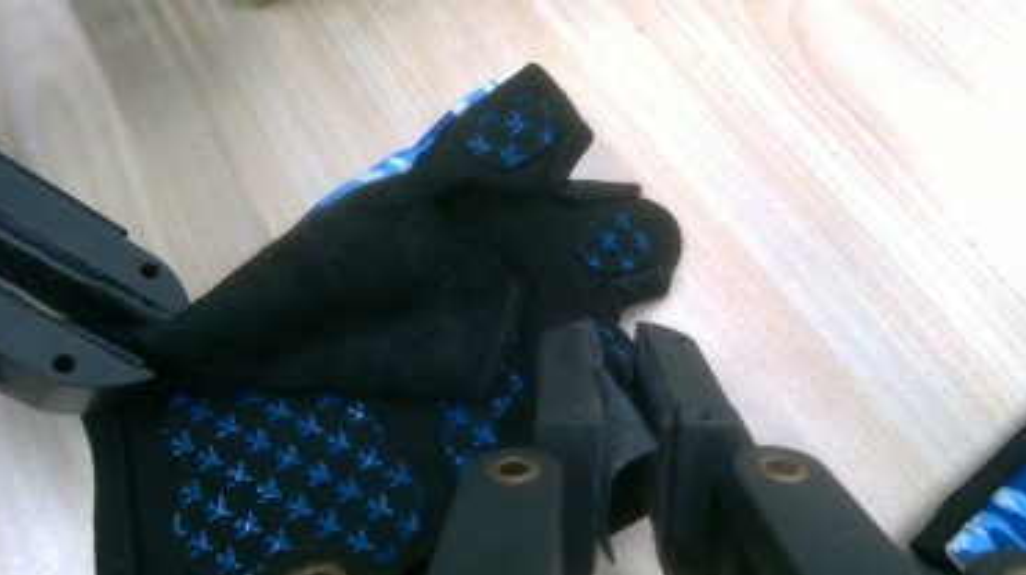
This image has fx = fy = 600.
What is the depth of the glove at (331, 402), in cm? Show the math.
Physical size ≈ 12.4 cm
Edge pixels: (98, 559), (637, 197)
Size in pixels = √((637 - 98)² + (559 - 197)²) = 649 px
Distance from the camera = focal length · physical size / size in pixels = 600 · 12.4 / 649 = 11.5 cm
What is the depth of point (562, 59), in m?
0.161
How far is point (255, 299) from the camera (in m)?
0.109
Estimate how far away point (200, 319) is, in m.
0.108
